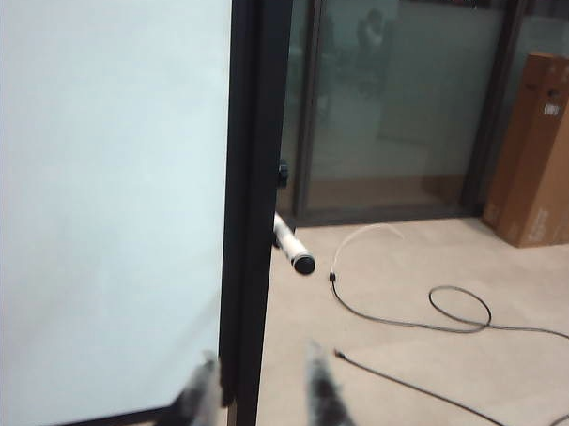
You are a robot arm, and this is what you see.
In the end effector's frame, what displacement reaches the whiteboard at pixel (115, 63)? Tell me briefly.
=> Should be 4.3 in left, 0.7 in up and 8.0 in forward.
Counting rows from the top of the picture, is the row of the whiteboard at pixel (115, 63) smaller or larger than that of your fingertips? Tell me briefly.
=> The row number is smaller for the whiteboard at pixel (115, 63).
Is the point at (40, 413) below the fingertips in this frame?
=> Yes.
